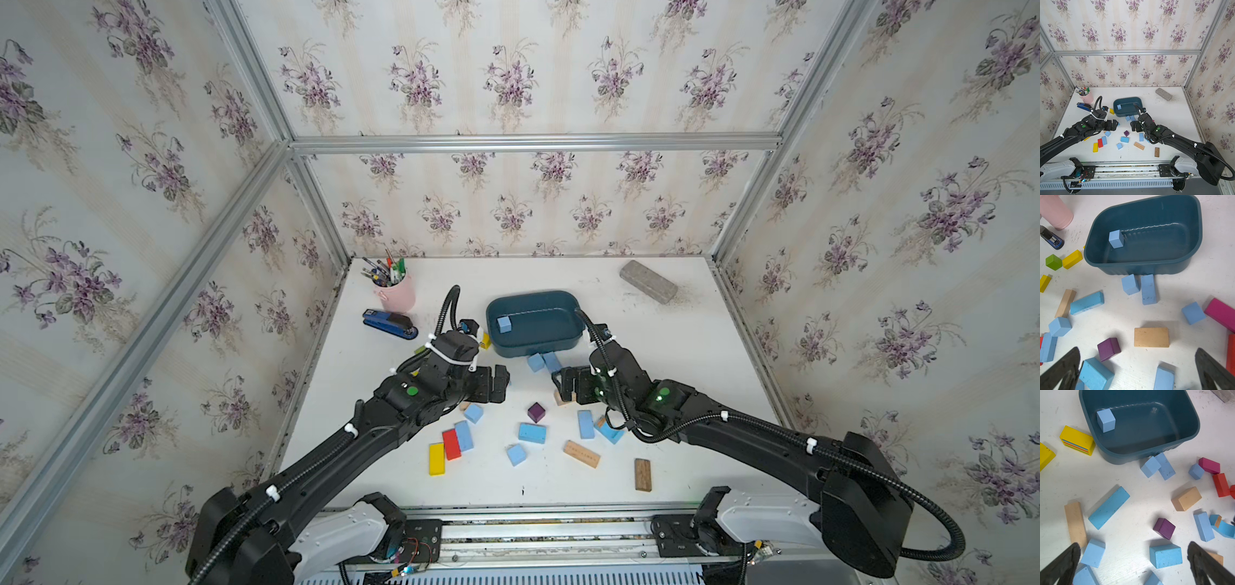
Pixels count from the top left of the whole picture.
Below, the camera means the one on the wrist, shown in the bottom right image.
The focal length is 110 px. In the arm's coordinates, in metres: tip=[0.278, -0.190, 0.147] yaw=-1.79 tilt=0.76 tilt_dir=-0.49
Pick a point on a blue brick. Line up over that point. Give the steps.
Blue brick: pixel (1165, 555)
Going straight down, the gripper lands at: (1118, 530)
Error right in the picture ~ 0.089 m
Error up in the picture ~ -0.043 m
Picture right, in the arm's axes = (cos(yaw), sin(yaw)) = (cos(-1.79), sin(-1.79)) = (-0.217, -0.976)
Picture up, in the arm's axes = (-sin(yaw), cos(yaw)) = (0.976, -0.217)
Move = error right * picture right + error up * picture up = 0.089 * (-0.217, -0.976) + (-0.043) * (0.976, -0.217) = (-0.061, -0.078) m
Target = tip + move = (0.278, -0.190) + (-0.061, -0.078) = (0.217, -0.268) m
Distance to move = sqrt((-0.061)**2 + (-0.078)**2) = 0.099 m
Lined up before the move (within 0.02 m)? 0.099 >= 0.02, so no
